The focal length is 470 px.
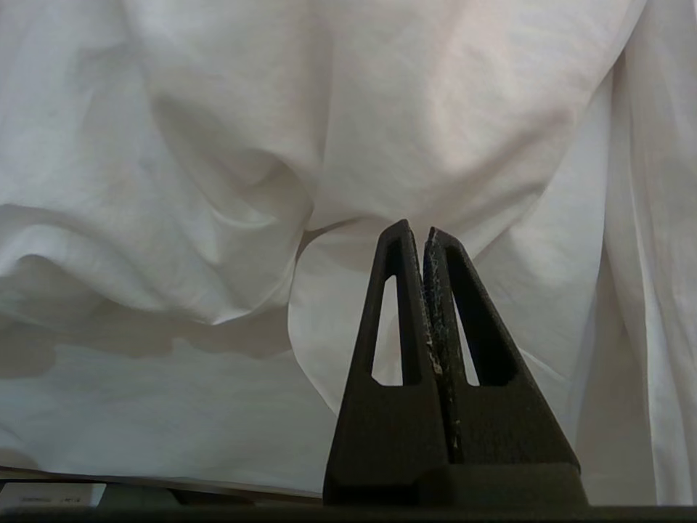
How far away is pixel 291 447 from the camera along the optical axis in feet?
1.045

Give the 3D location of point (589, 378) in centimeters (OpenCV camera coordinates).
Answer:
(10.1, 4.9, 18.4)

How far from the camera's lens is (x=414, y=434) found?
0.073 meters

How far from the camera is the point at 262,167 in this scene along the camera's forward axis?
156 millimetres

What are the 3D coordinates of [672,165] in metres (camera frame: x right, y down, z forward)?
(0.107, -0.032, 0.142)

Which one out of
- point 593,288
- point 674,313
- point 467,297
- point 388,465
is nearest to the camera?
point 388,465

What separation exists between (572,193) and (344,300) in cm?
10.3

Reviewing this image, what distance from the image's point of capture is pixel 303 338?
7.61 inches

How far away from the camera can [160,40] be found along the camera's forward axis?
0.131 m

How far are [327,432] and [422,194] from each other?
0.211m

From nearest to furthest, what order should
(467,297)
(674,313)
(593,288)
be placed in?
(467,297) < (674,313) < (593,288)

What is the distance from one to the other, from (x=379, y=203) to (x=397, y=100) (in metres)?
0.032

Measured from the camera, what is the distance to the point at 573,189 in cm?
18.0

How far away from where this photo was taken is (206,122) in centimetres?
14.0

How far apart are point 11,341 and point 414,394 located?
13.02 inches

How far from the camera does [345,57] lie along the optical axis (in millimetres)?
124

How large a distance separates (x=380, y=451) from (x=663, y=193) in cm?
13.4

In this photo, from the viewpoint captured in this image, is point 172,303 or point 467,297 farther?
point 172,303

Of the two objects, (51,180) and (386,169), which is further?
(51,180)

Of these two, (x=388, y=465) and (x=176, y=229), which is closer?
(x=388, y=465)

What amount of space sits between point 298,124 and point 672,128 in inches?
4.85

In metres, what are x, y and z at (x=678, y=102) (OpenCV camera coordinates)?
(0.111, -0.054, 0.144)

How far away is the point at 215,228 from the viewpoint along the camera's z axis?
0.178 meters
